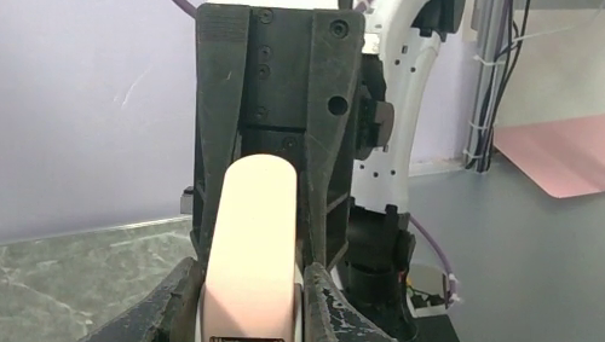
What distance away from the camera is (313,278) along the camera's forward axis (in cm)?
12.6

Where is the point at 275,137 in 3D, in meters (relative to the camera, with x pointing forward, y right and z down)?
(0.207, -0.011, -0.013)

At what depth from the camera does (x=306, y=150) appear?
8.16 inches

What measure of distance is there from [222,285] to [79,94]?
72.0 centimetres

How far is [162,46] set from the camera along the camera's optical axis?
74.5 cm

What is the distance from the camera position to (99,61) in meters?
0.74

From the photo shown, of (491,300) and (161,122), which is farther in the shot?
(161,122)

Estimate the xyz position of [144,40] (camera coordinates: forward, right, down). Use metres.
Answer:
(0.736, -0.222, -0.182)

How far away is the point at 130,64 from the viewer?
749mm

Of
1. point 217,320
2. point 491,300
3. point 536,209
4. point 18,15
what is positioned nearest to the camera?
point 217,320

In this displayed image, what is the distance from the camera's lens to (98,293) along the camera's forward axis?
0.70 meters

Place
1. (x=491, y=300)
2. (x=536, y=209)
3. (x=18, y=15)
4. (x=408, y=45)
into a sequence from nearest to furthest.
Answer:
(x=408, y=45)
(x=491, y=300)
(x=18, y=15)
(x=536, y=209)

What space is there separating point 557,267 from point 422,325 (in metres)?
0.21

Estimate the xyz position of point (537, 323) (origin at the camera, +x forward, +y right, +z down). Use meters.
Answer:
(0.616, 0.277, 0.180)

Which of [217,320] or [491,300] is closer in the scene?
[217,320]

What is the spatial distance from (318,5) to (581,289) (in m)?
0.59

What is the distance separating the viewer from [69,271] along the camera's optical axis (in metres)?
0.74

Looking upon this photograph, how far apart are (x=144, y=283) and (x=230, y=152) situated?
570 mm

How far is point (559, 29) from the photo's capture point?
0.92 metres

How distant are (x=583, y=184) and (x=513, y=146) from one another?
0.14m

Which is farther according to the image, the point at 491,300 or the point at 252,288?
the point at 491,300

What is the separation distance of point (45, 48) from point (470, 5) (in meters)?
0.61

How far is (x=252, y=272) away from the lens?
12.6 centimetres
